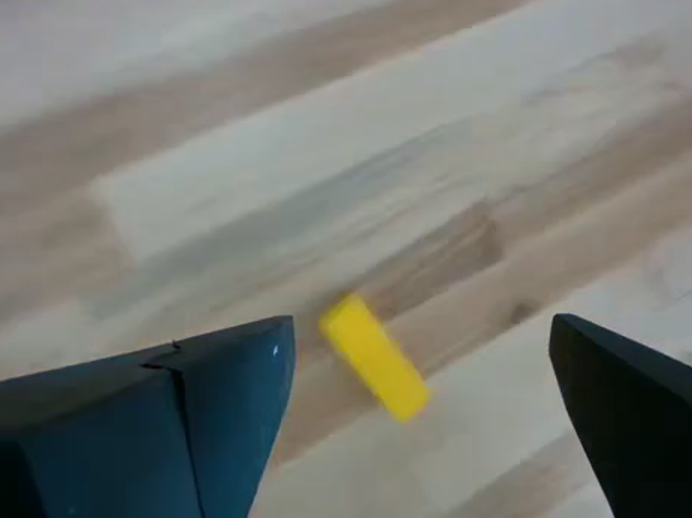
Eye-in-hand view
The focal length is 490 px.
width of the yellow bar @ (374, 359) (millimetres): 30
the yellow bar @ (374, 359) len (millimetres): 79
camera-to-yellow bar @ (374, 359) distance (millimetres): 262
